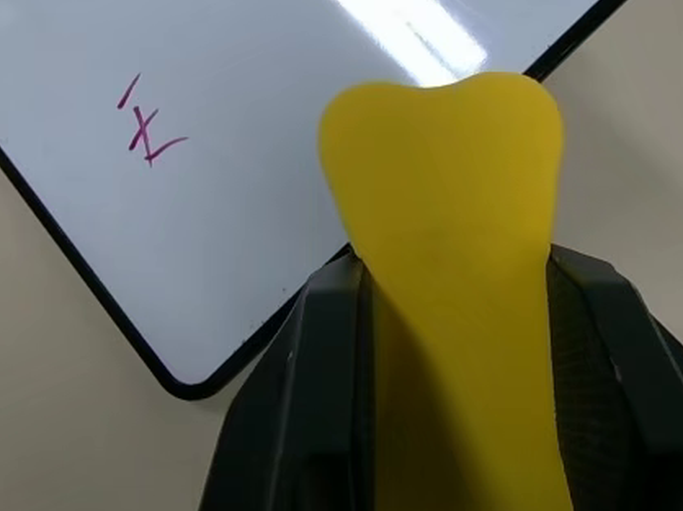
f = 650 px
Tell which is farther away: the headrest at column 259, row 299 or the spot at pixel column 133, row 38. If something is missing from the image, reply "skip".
skip
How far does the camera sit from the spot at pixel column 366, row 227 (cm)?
9.4 cm.
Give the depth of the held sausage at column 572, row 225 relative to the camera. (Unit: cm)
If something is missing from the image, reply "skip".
skip
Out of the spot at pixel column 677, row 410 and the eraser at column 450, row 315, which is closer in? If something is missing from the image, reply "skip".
The spot at pixel column 677, row 410.
